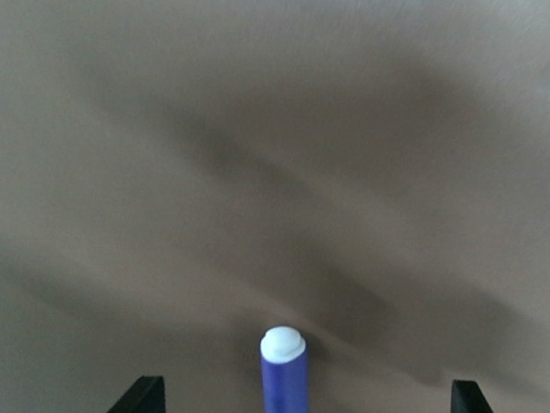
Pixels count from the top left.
Shift the hand to face the purple pen near (284, 357): how much over and up or down? 0.8 cm left, 1.3 cm up.
